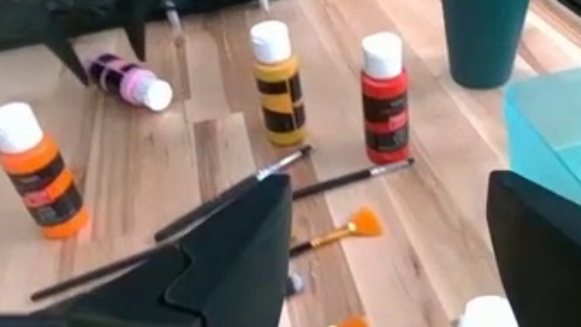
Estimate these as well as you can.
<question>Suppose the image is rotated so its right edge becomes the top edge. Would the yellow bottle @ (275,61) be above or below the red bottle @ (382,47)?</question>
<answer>below</answer>
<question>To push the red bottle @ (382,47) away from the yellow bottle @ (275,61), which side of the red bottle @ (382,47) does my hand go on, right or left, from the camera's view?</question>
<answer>left</answer>
